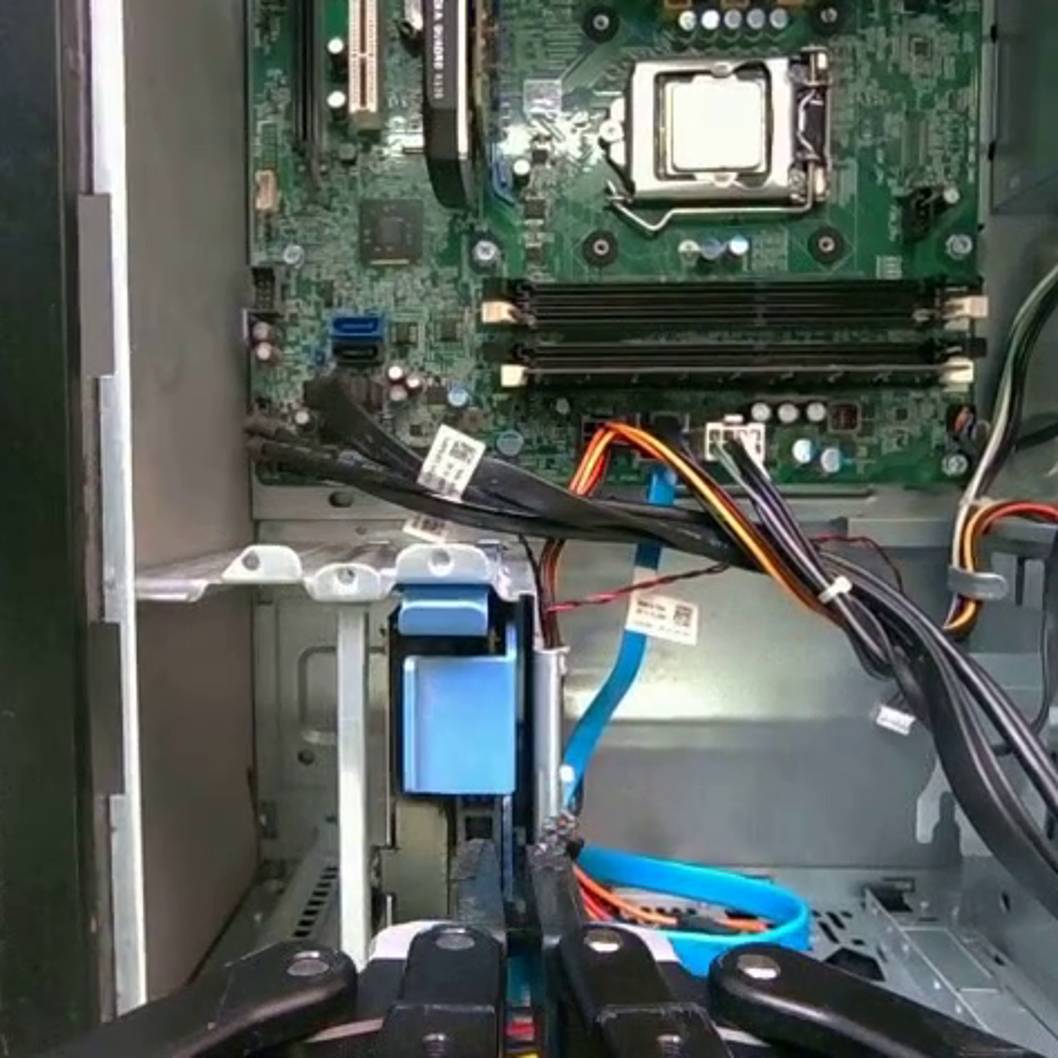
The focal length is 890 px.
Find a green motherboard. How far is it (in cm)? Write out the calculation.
Pixel: (356, 240)
Opposite edges: (251, 234), (978, 234)
Size in the image = 978 − 251 = 727 px
True size ≈ 24.3 cm
Depth = focal length × true size / size in the image = 890 × 24.3 / 727 = 29.7 cm
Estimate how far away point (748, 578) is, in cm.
31.9
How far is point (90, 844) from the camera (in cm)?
15.8
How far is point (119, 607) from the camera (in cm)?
16.0
